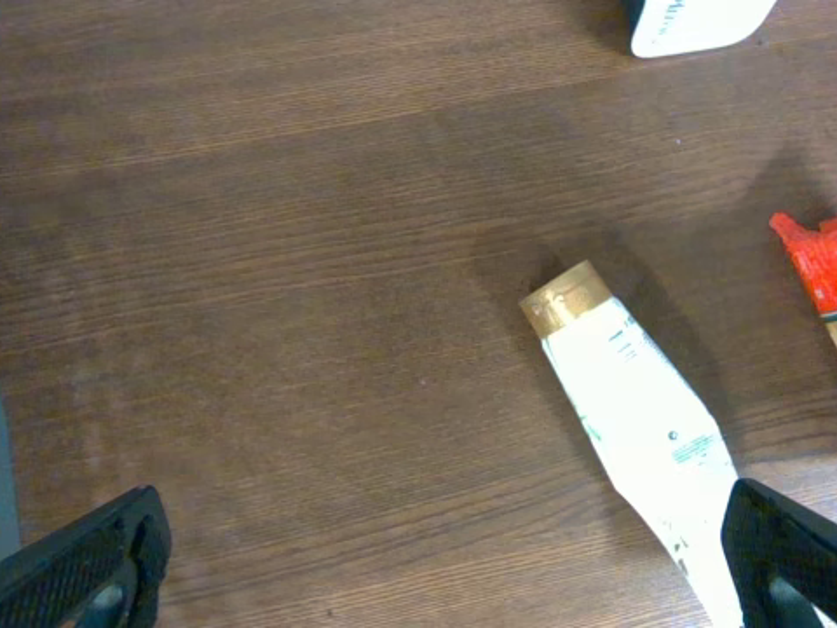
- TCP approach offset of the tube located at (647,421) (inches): 7.1
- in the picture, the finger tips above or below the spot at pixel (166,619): above
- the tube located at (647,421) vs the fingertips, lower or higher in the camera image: higher
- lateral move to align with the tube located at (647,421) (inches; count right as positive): 4.2
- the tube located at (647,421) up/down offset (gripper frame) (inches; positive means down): 4.5
